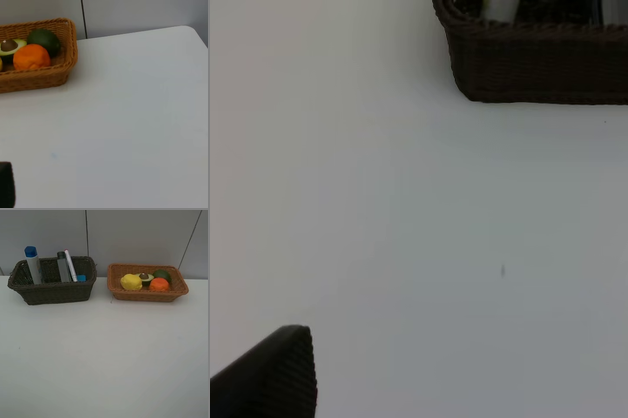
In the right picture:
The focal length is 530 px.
[request] Determine the axial distance between the fingertips and the dark basket located at (x=573, y=65).
[reply] Moving straight along its axis, the tool tip reaches the level of the dark basket located at (x=573, y=65) after 38.9 cm.
[request] Where does the dark basket located at (x=573, y=65) sit, left or right, with respect to the gripper?
[reply] With the gripper as reference, the dark basket located at (x=573, y=65) sits to the right.
[request] wrist camera vertical offset from the gripper's centerline to the dark basket located at (x=573, y=65)
[reply] In the gripper frame, the dark basket located at (x=573, y=65)'s up/down displacement from the approach line is 1.0 cm up.
